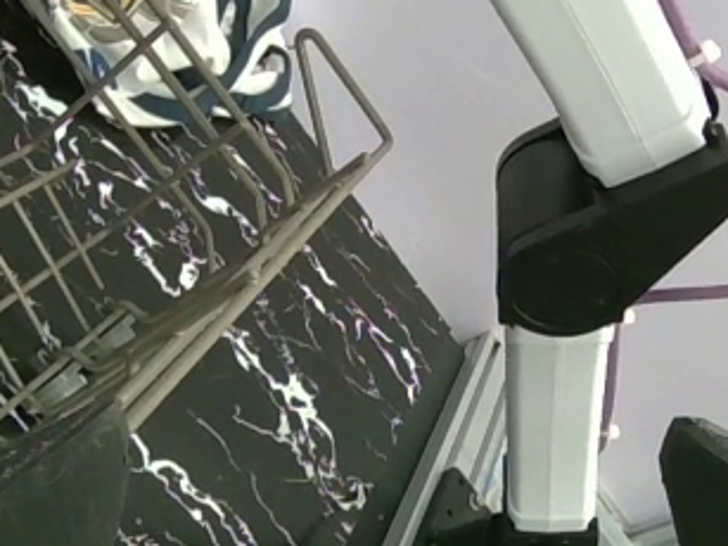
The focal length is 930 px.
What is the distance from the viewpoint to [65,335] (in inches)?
21.13

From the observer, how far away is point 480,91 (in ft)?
2.78

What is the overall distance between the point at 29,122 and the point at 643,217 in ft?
1.28

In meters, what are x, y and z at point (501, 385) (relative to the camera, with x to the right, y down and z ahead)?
(0.137, 0.112, 0.911)

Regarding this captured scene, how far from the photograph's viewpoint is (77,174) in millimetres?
605

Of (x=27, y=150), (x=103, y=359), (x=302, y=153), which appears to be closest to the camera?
(x=103, y=359)

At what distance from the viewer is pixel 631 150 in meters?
0.39

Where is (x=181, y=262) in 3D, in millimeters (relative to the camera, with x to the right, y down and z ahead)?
(-124, -7, 643)

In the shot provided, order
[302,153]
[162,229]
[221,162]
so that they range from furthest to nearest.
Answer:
[302,153], [221,162], [162,229]

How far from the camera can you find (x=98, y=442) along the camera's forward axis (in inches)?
5.29

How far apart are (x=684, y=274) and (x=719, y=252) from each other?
39 mm

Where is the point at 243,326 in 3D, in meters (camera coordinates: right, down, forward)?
(-0.085, 0.038, 0.660)

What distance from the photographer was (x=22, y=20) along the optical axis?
630mm

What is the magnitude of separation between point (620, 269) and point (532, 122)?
1.481 ft

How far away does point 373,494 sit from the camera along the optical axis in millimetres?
688

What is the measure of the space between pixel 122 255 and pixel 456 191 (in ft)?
1.27

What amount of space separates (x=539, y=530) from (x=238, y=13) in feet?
1.56

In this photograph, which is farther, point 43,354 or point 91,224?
point 91,224

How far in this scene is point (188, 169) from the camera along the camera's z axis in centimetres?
67.0

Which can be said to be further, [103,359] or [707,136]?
[103,359]

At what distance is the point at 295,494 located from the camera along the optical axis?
62.1 centimetres

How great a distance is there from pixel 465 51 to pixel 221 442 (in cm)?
43.2

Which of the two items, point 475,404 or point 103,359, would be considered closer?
point 103,359
